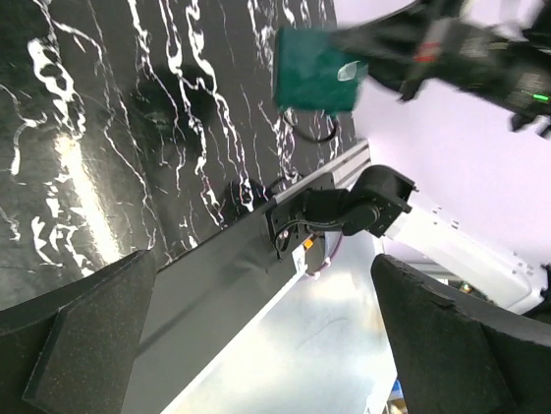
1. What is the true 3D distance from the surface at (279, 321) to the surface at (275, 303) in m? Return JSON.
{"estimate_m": 0.027}
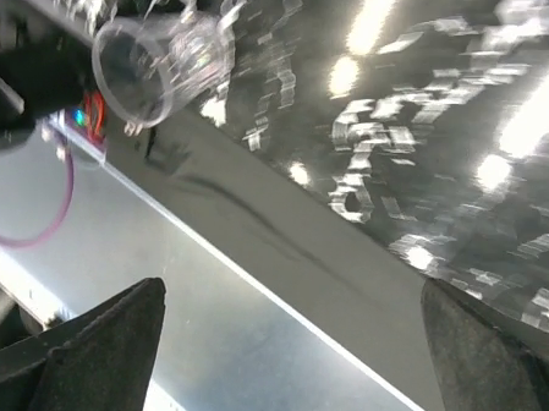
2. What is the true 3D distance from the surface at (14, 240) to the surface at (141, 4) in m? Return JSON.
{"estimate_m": 0.486}
